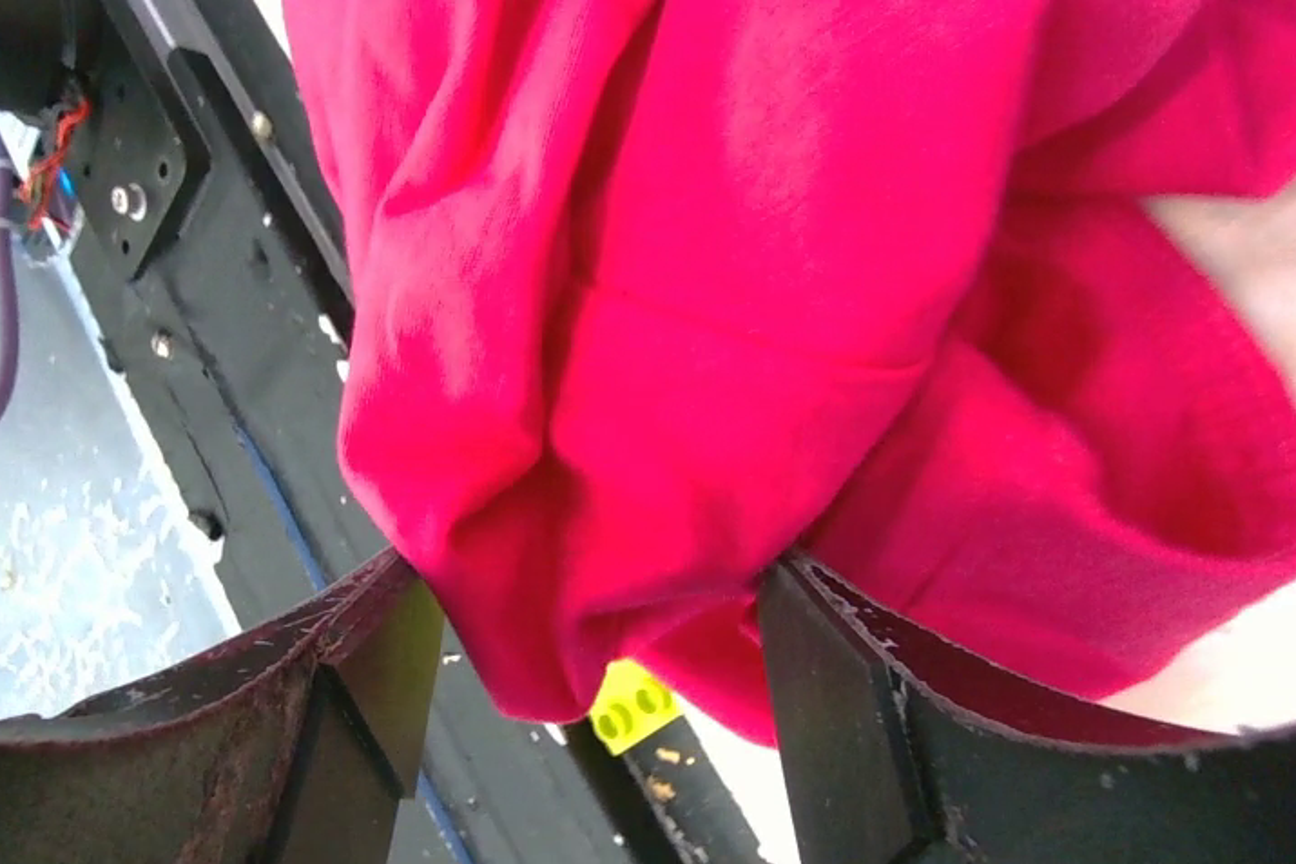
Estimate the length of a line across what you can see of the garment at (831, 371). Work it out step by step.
Real span: about 14.4 cm
Edge pixels: (350, 371), (1273, 371)
Span in the image = 1273 - 350 = 923 px
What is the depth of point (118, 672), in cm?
35.7
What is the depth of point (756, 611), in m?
0.149
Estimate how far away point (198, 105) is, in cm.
27.6
